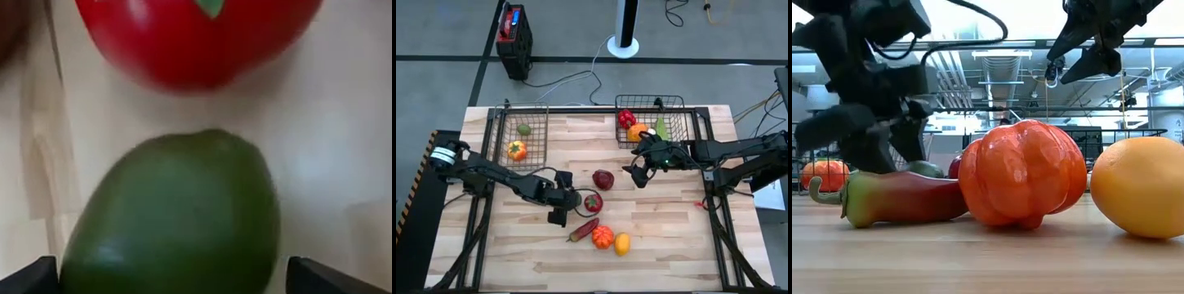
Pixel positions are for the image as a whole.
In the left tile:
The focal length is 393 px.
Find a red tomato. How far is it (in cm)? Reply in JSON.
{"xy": [199, 31], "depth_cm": 8.7}
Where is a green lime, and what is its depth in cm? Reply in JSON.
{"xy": [172, 255], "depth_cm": 8.9}
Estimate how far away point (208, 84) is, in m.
0.101
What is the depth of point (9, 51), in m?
0.164
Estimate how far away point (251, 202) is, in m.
0.094
